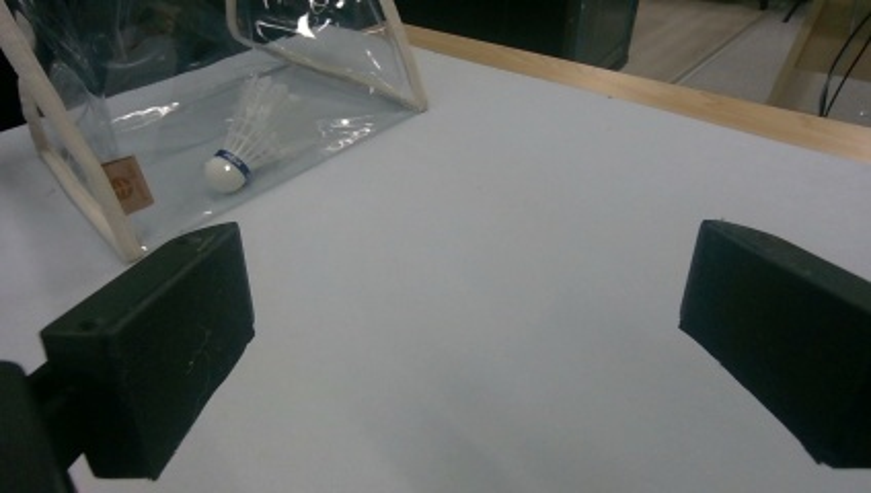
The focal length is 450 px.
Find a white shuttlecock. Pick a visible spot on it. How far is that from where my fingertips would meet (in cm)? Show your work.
Where the fingertips would meet: at (470, 272), depth ~ 11.2 cm
White shuttlecock: at (257, 142), depth ~ 30.8 cm
Forward = object depth - fingertip depth = 30.8 - 11.2 = 19.6 cm
Right of the fingertips ~ -13.1 cm
Down from the fingertips ~ -7.8 cm
Straight-line distance = sqrt(forward**2 + right**2 + down**2) = sqrt(19.6**2 + (-13.1)**2 + (-7.8)**2) = 24.8 cm
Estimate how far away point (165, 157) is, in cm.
35.8
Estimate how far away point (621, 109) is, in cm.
35.8
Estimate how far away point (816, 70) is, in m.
1.179
